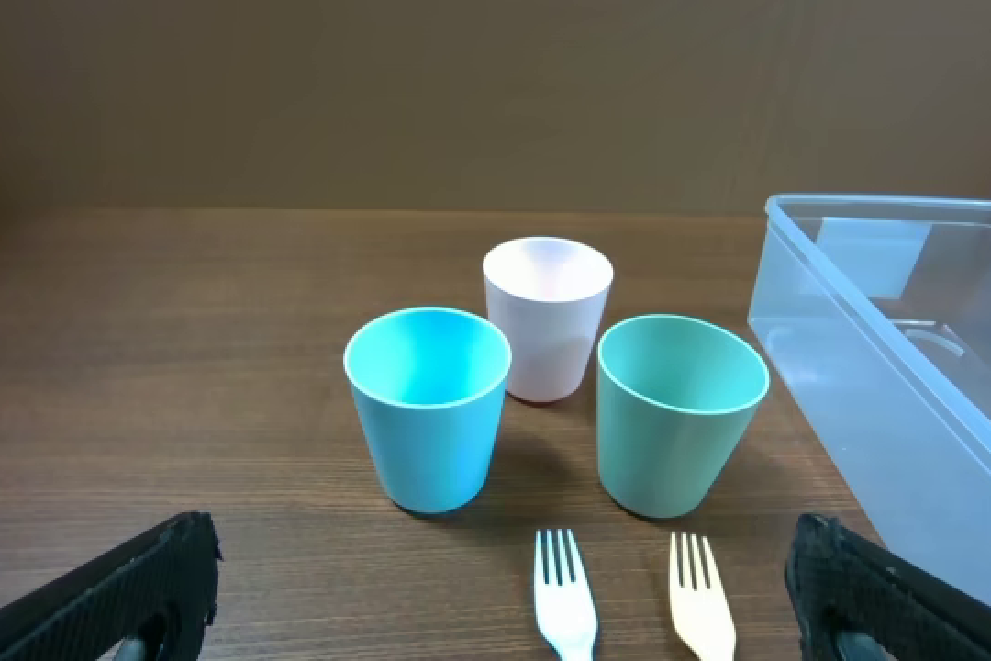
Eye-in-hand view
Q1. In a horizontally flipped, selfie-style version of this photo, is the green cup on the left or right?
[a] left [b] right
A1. [a] left

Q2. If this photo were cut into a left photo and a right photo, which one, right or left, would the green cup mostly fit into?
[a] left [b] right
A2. [b] right

